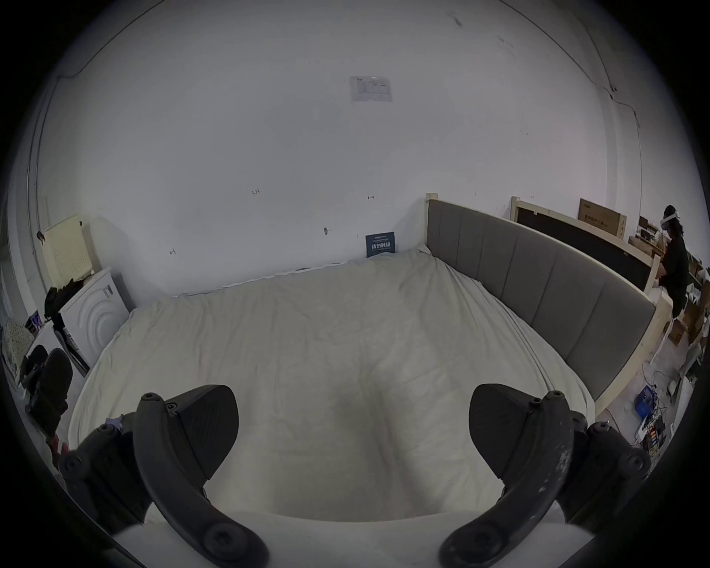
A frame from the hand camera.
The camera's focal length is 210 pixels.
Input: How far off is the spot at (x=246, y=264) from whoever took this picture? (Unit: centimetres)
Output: About 112.5 cm from the camera.
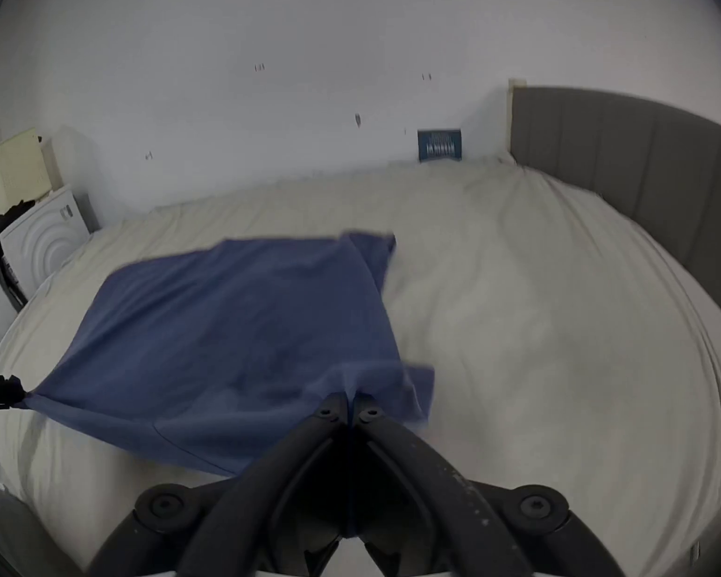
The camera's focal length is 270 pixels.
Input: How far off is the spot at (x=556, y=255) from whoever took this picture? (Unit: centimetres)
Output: About 33.2 cm from the camera.
